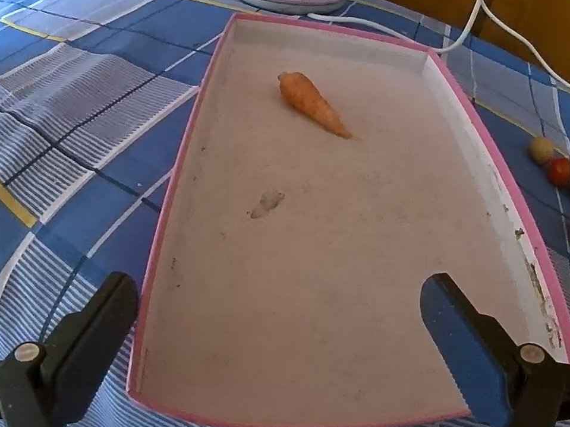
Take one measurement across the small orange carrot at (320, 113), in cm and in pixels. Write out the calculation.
True size ≈ 6.5 cm
Opposite edges: (280, 73), (345, 138)
Apparent size = √((345 - 280)² + (138 - 73)²) = 92 px
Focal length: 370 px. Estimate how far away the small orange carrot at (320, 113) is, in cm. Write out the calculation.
Distance from the camera = focal length · true size / apparent size = 370 · 6.5 / 92 = 26.1 cm
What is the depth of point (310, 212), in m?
0.190
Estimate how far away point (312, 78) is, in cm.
28.7
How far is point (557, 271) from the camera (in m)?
0.188
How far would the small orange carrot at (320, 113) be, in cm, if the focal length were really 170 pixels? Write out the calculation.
Distance from the camera = focal length · true size / apparent size = 170 · 6.5 / 92 = 12.0 cm
